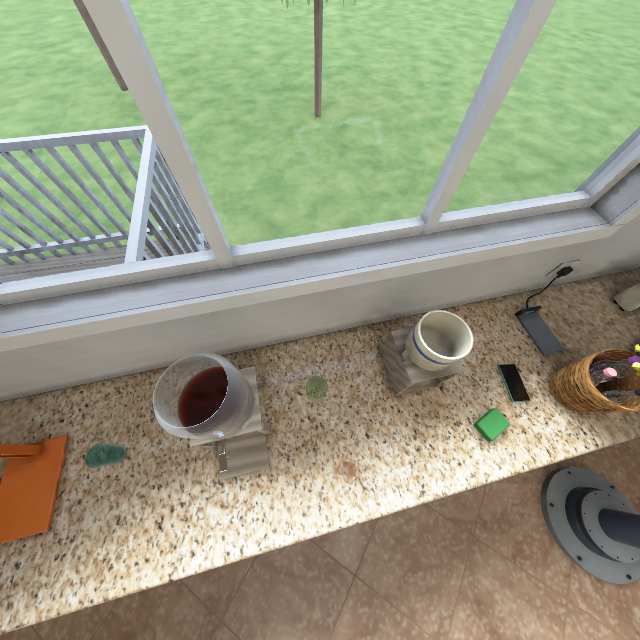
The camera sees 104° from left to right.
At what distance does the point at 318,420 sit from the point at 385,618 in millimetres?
1305

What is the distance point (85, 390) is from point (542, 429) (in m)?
1.651

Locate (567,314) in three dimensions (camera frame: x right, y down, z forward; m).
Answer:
(1.091, -0.024, 1.096)

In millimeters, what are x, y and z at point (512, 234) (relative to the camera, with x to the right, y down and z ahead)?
(599, -266, 774)

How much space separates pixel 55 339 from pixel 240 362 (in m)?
0.511

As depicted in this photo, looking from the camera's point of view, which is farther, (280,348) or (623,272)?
(623,272)

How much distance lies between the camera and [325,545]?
141.9 centimetres

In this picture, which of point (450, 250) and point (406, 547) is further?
point (406, 547)

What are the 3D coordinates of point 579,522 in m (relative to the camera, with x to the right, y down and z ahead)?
(1.456, 1.136, 1.396)

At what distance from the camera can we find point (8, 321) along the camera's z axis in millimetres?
610

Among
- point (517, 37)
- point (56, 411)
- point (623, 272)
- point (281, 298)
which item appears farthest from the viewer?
point (623, 272)

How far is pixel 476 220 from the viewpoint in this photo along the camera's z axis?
76.9cm

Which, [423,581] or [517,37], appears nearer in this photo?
[517,37]

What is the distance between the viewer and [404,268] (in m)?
0.730

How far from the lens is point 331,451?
83.5 cm

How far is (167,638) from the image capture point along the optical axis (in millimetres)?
1244

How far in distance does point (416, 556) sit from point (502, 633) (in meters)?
0.489

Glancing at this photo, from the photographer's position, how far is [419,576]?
53.72 inches

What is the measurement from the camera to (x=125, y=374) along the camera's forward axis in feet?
3.115

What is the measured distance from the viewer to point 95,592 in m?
0.670

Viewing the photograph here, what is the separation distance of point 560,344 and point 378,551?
1431 mm

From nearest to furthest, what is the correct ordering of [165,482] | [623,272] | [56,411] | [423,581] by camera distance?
[165,482]
[56,411]
[623,272]
[423,581]

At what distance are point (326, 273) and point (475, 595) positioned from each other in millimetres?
1911
